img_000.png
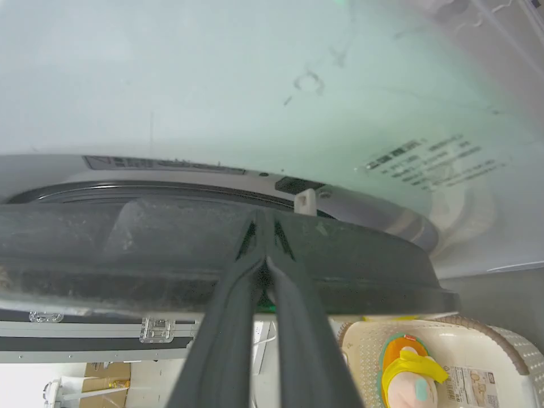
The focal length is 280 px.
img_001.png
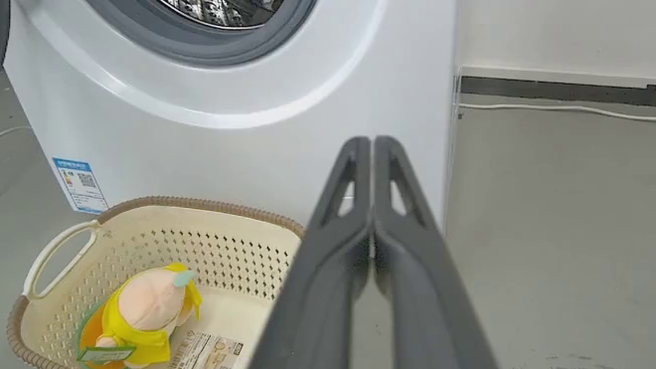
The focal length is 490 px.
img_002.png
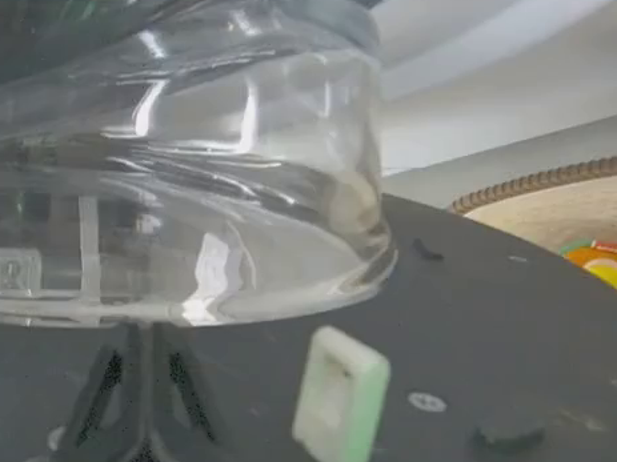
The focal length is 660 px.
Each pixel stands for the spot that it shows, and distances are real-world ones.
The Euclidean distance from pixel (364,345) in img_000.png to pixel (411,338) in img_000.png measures eight centimetres.
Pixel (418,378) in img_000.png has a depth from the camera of forty-three centimetres.
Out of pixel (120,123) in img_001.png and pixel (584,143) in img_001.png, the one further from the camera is pixel (584,143) in img_001.png.
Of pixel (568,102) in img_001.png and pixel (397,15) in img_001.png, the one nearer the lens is pixel (397,15) in img_001.png.
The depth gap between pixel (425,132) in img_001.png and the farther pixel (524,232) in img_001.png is twenty-two centimetres.
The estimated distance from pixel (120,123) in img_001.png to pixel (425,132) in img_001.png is forty-two centimetres.
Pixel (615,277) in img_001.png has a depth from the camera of sixty-nine centimetres.
